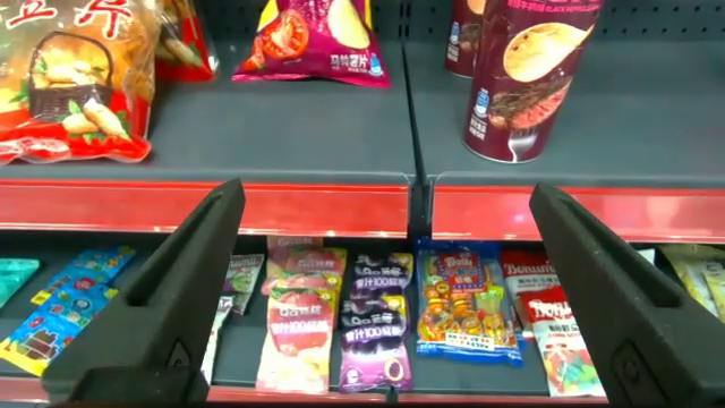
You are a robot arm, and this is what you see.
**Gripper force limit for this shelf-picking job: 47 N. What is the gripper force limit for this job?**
The gripper force limit is 47 N.

**What's the additional depth of the spot at (300,246) compared with the spot at (210,270)? Answer in a sentence.**
The spot at (300,246) is farther by 0.604 meters.

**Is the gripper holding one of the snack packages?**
No, it's not holding any

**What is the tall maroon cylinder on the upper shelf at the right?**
A can of potato chips

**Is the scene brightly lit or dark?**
Brightly lit

